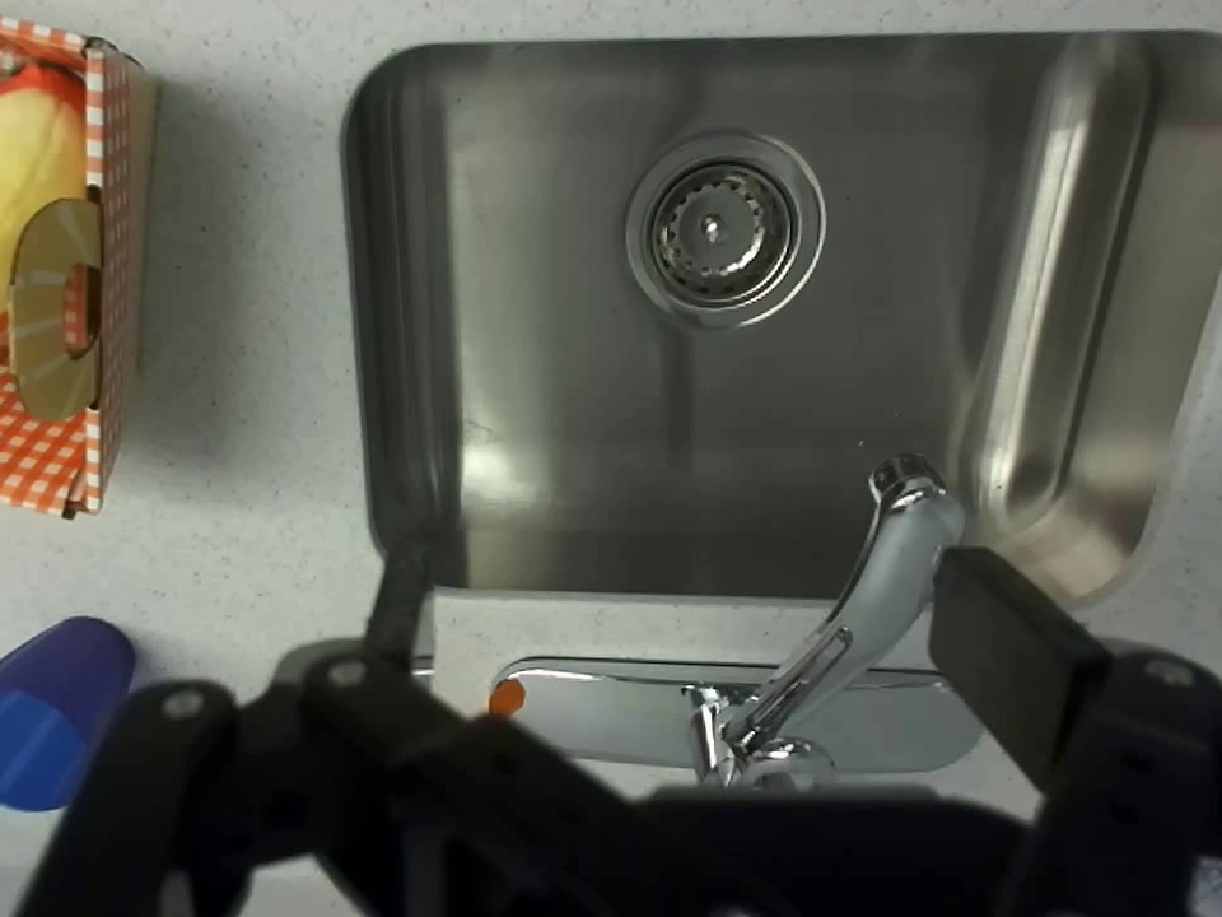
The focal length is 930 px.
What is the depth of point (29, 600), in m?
0.521
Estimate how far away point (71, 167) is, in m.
0.324
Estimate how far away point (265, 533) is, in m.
0.491
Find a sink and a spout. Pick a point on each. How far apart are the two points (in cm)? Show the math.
Sink: at (560, 420), depth ≈ 61.8 cm
Spout: at (885, 567), depth ≈ 30.8 cm
Difference across the image ≈ 10.7 cm
Depth difference = 61.8 - 30.8 = 31.0 cm
Total distance = sqrt(difference across the image^2 + depth difference^2) = sqrt(10.7^2 + 31.0^2) = 32.8 cm
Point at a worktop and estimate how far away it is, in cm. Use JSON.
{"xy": [255, 535], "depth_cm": 49.2}
